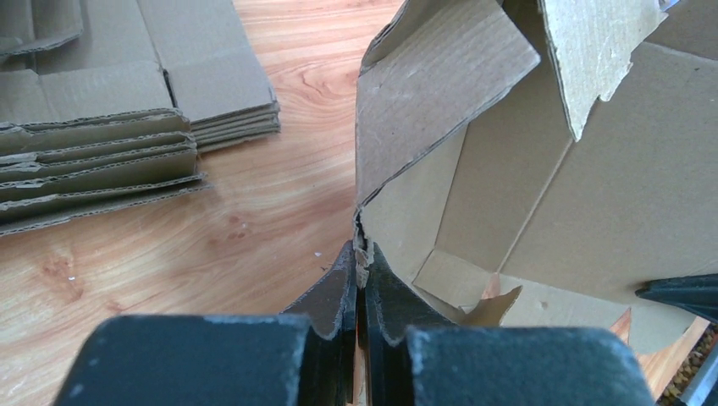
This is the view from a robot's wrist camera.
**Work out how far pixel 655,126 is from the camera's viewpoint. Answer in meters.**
about 0.151 m

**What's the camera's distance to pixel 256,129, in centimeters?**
about 23.4 cm

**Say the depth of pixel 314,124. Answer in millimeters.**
about 283 mm

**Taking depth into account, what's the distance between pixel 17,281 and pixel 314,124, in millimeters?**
about 197 mm

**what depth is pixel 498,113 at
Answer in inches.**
about 6.5 in

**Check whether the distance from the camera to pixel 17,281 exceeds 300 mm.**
nope

